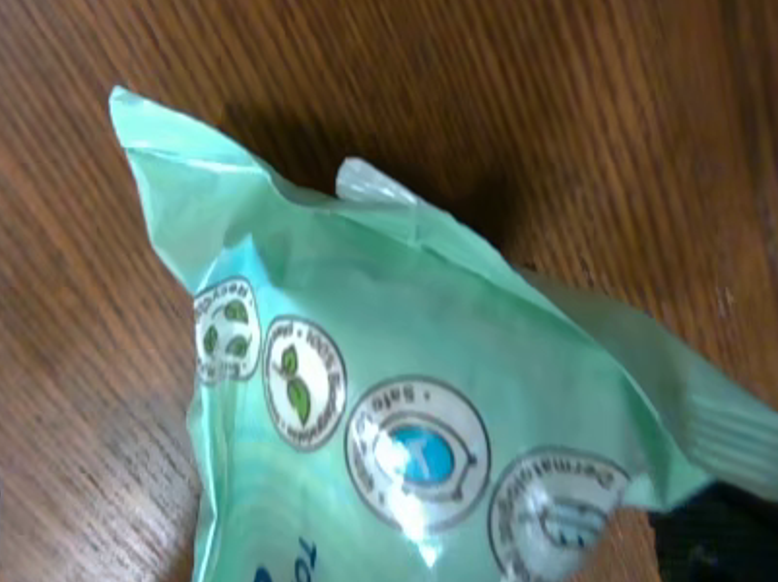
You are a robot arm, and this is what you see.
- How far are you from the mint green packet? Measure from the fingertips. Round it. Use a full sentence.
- The gap between the jaw tips and the mint green packet is about 4 centimeters.
